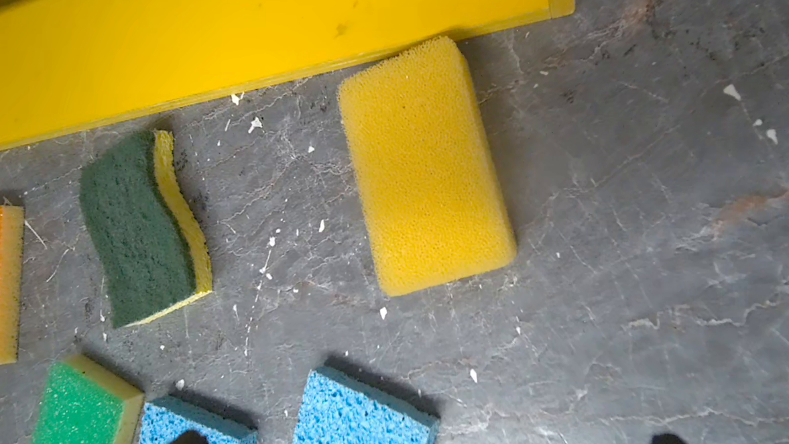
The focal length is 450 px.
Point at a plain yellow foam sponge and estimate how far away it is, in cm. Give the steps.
Pixel: (438, 223)
Opposite edges: (392, 58), (452, 280)
Span in the image = sqrt((452 - 392)^2 + (280 - 58)^2) = 230 px
Actual span: about 11.2 cm
Depth = focal length * actual span / span in the image = 450 * 11.2 / 230 = 21.9 cm
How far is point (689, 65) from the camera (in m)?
0.215
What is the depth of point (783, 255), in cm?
19.8
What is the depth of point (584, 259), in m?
0.224
